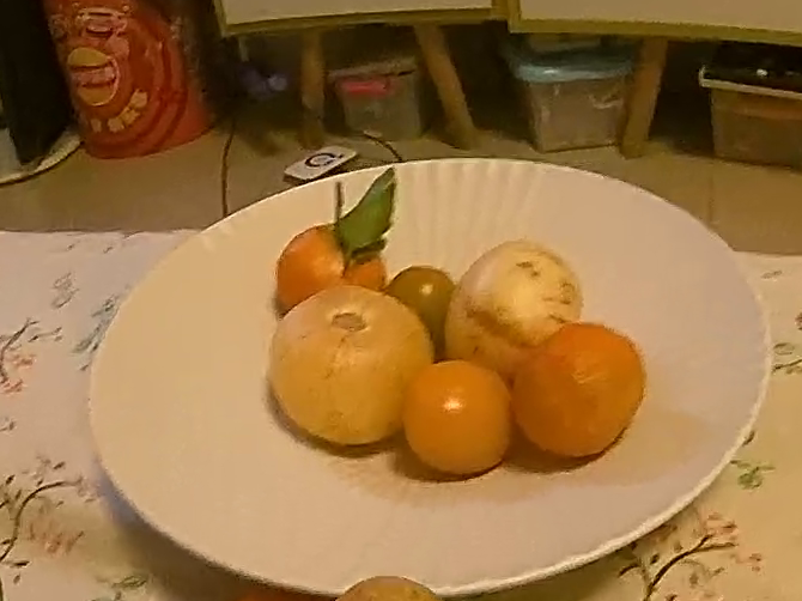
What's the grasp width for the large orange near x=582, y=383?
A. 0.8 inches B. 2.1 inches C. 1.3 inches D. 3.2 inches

C. 1.3 inches

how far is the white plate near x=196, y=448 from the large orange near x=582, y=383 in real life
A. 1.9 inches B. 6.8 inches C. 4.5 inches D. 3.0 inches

C. 4.5 inches

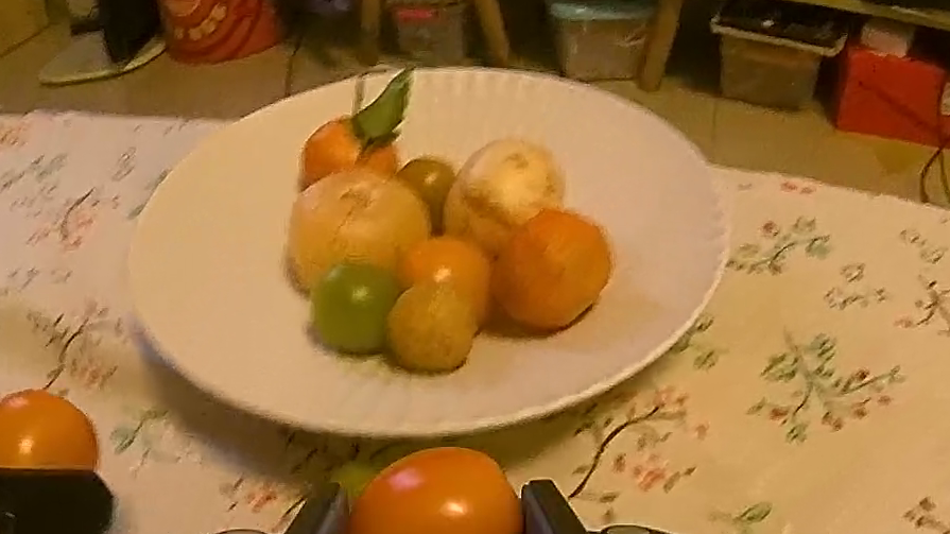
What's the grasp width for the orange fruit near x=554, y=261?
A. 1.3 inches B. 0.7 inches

A. 1.3 inches

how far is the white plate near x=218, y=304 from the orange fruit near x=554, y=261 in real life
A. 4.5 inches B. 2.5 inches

A. 4.5 inches

